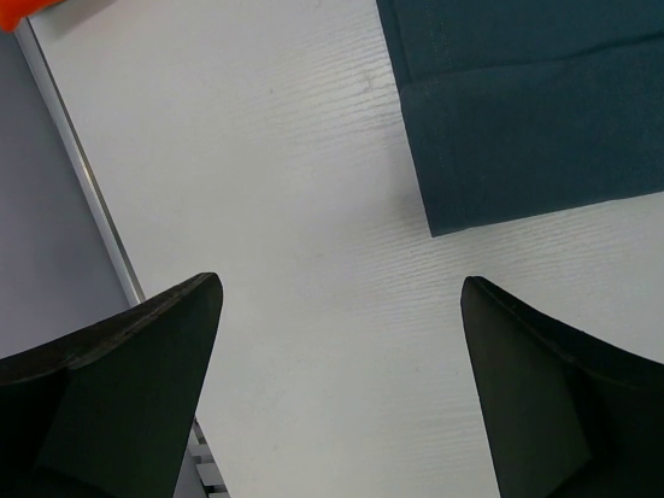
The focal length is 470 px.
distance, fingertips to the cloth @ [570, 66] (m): 0.17
